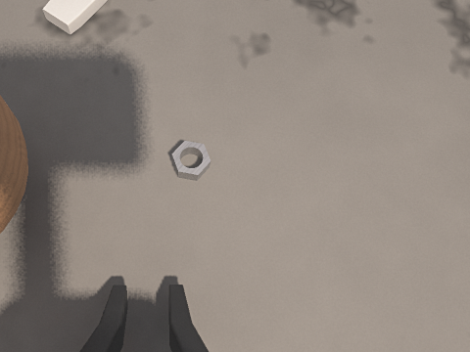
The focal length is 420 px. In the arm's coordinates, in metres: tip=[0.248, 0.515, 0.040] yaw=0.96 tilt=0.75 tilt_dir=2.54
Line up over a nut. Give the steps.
Nut: pixel (195, 151)
Going straight down, the gripper lands at: (148, 297)
Error right in the image ≈ 0.017 m
Error up in the image ≈ 0.054 m
Image right, in the arm's axes = (cos(yaw), sin(yaw)) = (cos(0.96), sin(0.96)) = (0.574, 0.819)
Image up, in the arm's axes = (-sin(yaw), cos(yaw)) = (-0.819, 0.574)
Move = error right × image right + error up × image up = 0.017 × (0.574, 0.819) + 0.054 × (-0.819, 0.574) = (-0.034, 0.045) m
Target = tip + move = (0.248, 0.515) + (-0.034, 0.045) = (0.214, 0.560) m
Length of the move = √((-0.034)² + 0.045²) = 0.056 m
Lined up before moving (within 0.02 m)? 0.056 ≥ 0.02, so no
